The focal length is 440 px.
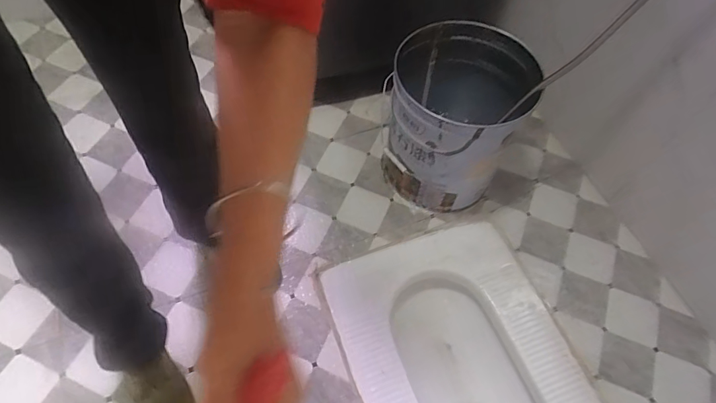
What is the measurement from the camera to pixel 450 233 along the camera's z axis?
3.320ft

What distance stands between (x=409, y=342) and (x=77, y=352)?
0.684 meters

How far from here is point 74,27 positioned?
0.522 m

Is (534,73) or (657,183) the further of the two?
(534,73)

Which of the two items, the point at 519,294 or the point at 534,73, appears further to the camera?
the point at 519,294

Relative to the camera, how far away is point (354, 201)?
3.449ft

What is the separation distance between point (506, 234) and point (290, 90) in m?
0.770

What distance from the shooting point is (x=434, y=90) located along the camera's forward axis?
3.409 feet

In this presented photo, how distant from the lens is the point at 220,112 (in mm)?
337

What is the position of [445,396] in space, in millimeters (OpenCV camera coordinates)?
(189, 420, 958)

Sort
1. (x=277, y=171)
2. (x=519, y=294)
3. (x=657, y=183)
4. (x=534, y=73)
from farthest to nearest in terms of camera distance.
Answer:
(x=519, y=294) > (x=534, y=73) > (x=657, y=183) > (x=277, y=171)

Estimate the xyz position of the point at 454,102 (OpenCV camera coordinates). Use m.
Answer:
(0.217, -0.223, 0.996)

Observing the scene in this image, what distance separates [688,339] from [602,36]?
607 millimetres

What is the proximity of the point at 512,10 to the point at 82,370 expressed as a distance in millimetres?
1219

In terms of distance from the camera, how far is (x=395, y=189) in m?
1.052

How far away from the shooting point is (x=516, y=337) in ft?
2.923

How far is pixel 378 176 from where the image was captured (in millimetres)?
1087

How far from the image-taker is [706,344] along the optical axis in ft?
2.702

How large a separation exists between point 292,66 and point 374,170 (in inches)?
30.03

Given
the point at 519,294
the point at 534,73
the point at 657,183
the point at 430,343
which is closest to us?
the point at 657,183

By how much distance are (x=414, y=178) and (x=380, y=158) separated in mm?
175

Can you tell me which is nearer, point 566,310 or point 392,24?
point 566,310

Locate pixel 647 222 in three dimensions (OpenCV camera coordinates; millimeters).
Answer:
(479, 36, 734)
